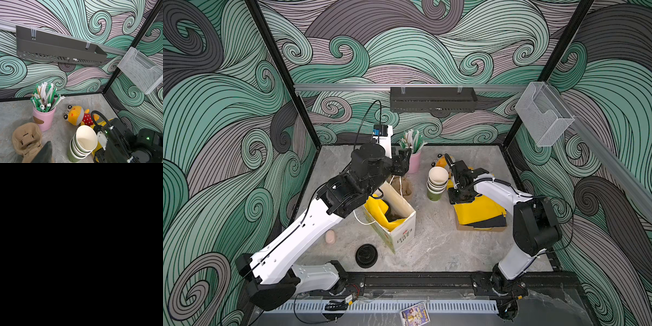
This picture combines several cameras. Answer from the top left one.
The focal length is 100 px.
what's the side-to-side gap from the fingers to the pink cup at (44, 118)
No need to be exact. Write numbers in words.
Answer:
Fifteen centimetres left
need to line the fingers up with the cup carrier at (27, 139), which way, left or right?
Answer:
Left
